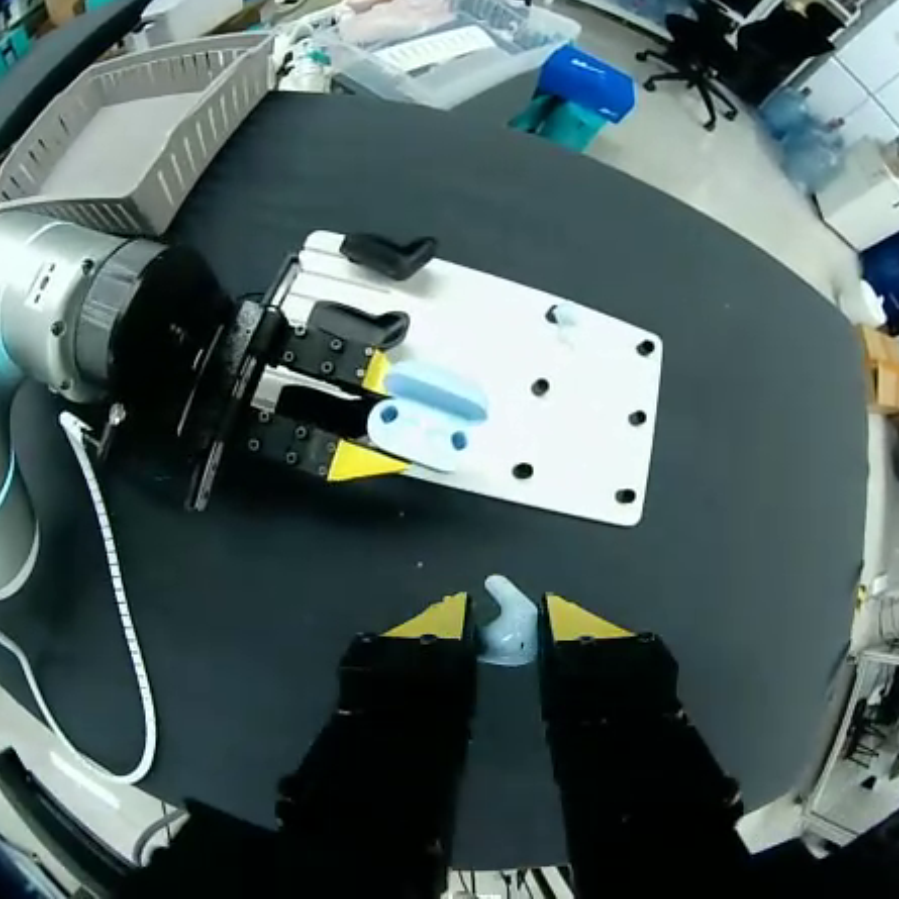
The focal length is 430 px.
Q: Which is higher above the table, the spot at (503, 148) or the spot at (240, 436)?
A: The spot at (240, 436)
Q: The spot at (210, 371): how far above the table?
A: Approximately 100 mm
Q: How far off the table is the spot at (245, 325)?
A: Approximately 101 mm
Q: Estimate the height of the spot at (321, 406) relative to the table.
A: Approximately 36 mm
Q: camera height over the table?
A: Approximately 286 mm
